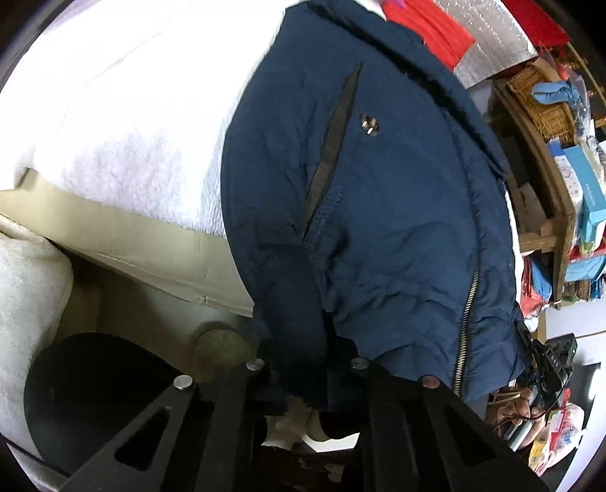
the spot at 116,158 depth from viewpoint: 85 mm.
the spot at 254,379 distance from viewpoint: 71 mm.
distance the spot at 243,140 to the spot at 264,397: 114 mm.
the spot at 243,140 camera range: 105 mm.
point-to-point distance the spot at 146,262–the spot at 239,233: 78 mm.
